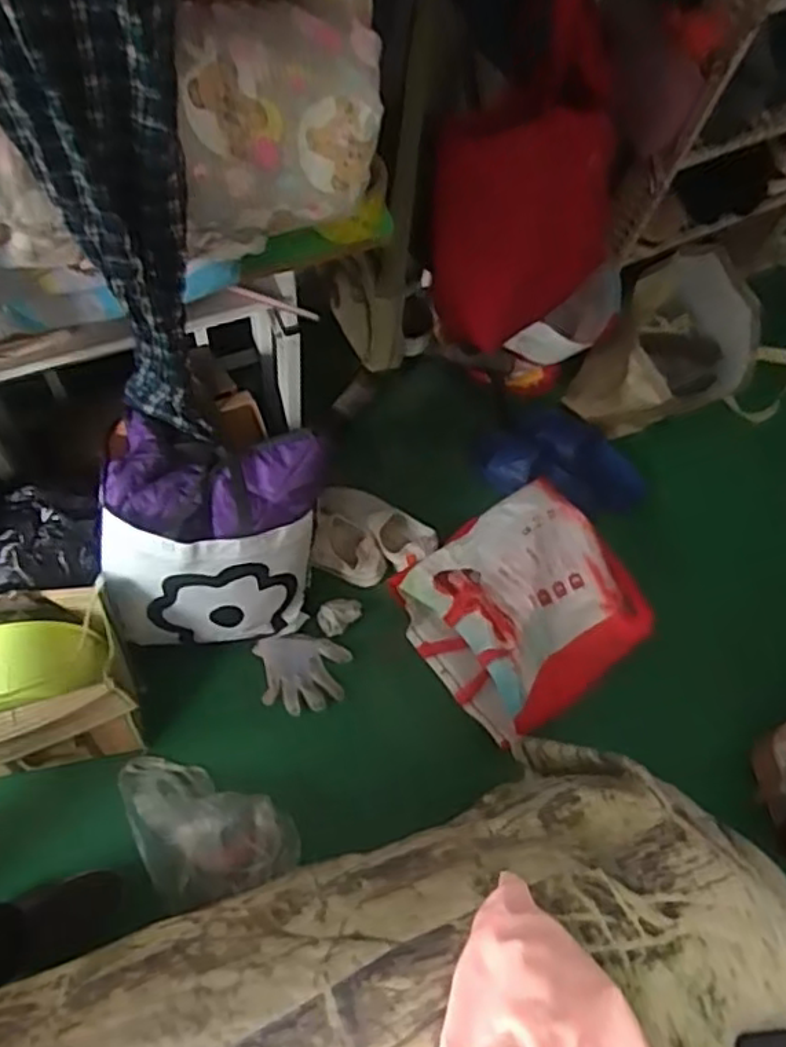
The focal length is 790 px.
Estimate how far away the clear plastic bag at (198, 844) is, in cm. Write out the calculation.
Endpoints: (144, 755), (200, 908)
Real size ≈ 27.3 cm
Apparent size = √((200 - 144)² + (908 - 755)²) = 163 px
Distance from the camera = focal length × real size / apparent size = 790 × 27.3 / 163 = 132.3 cm
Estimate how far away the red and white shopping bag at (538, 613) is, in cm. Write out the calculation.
Endpoints: (439, 680), (610, 548)
Real size ≈ 39.1 cm
Apparent size = √((610 - 439)² + (680 - 548)²) = 216 px
Distance from the camera = focal length × real size / apparent size = 790 × 39.1 / 216 = 143.0 cm
